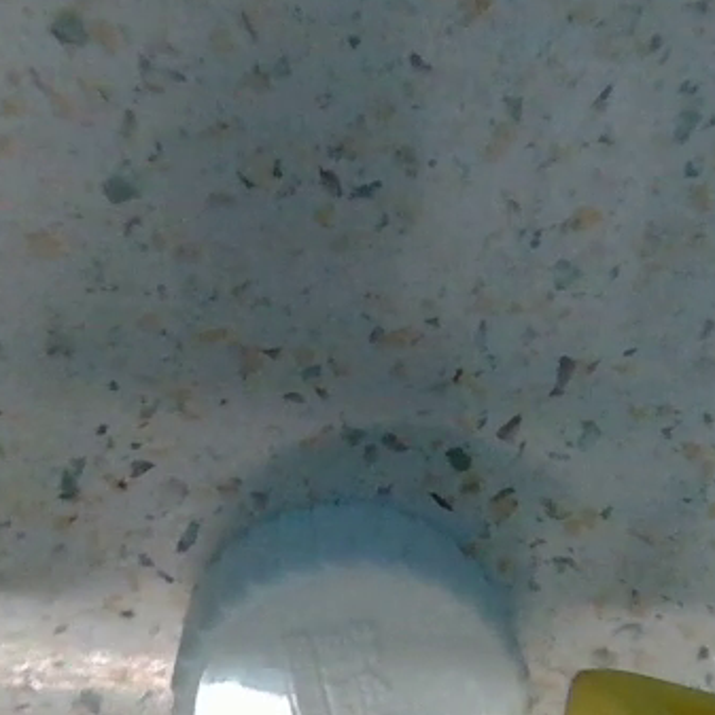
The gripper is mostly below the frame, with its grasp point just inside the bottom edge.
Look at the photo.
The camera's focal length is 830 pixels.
Q: How far off is the round white cap from the hand's fingertips?
A: 0.010 m.
